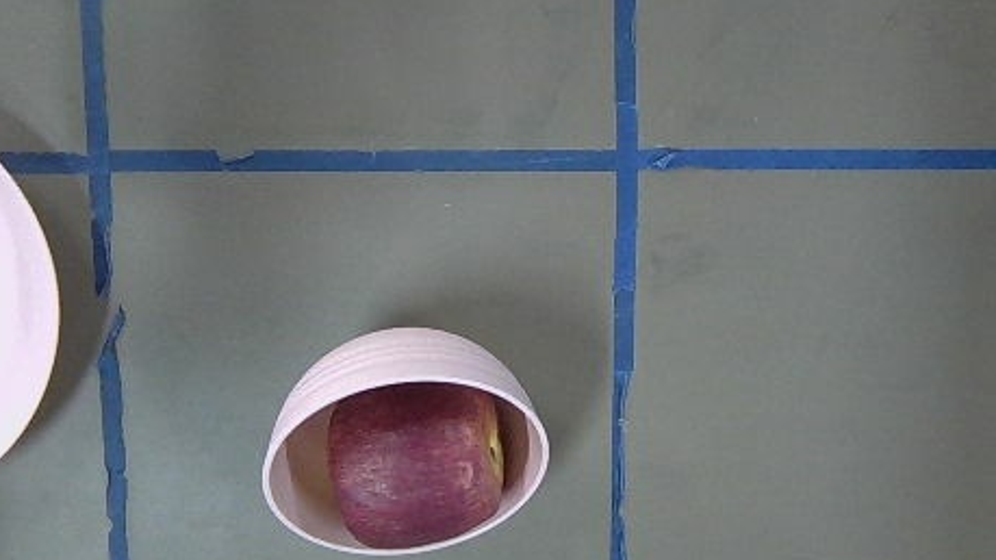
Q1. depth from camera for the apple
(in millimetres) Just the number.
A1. 418

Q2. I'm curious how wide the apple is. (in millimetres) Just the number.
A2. 72

